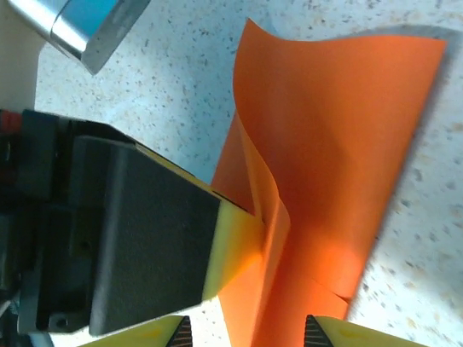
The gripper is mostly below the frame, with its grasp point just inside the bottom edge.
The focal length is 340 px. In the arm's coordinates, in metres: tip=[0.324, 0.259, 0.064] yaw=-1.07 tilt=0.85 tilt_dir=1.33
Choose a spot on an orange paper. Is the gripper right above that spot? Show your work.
Orange paper: pixel (326, 119)
Spot straight below the gripper: (335, 301)
Gap right in the image ~ -0.001 m
Gap up in the image ~ 0.075 m
Image right, in the arm's axes = (cos(yaw), sin(yaw)) = (cos(-1.07), sin(-1.07)) = (0.480, -0.877)
Image up, in the arm's axes = (-sin(yaw), cos(yaw)) = (0.877, 0.480)
Move = gap right * image right + gap up * image up = -0.001 * (0.480, -0.877) + 0.075 * (0.877, 0.480) = (0.065, 0.037) m
Target = tip + move = (0.324, 0.259) + (0.065, 0.037) = (0.389, 0.296) m
Distance to move = sqrt(0.065**2 + 0.037**2) = 0.075 m
Lined up (within 0.02 m)? 0.075 >= 0.02, so no
